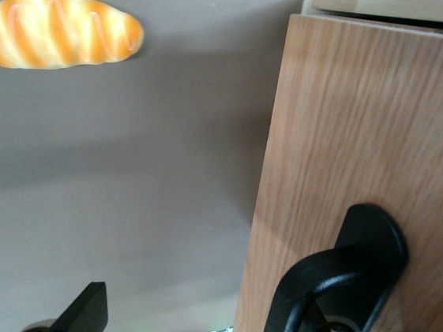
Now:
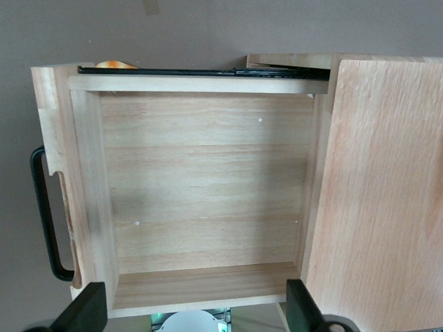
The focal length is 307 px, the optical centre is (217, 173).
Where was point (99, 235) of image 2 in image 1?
out of view
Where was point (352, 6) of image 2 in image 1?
out of view
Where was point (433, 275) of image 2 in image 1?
out of view
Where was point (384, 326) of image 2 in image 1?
out of view
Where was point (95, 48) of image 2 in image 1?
out of view
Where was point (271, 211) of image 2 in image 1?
hidden
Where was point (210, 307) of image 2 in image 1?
out of view
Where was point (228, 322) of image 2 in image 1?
out of view
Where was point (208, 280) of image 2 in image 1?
out of view
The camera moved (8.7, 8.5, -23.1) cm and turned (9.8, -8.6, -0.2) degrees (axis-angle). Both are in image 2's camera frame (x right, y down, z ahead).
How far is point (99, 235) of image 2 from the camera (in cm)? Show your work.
In image 1: out of view, so can't triangulate
Depth by eye ≈ 34.7 cm
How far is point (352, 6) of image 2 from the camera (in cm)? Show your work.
In image 1: out of view, so can't triangulate
Depth by eye ≈ 55.9 cm
